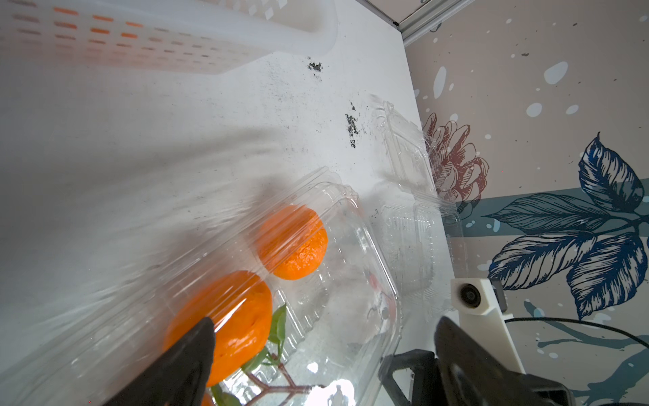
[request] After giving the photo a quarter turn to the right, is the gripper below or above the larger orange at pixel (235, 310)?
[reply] below
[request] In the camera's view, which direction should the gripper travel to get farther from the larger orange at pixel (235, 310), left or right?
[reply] right
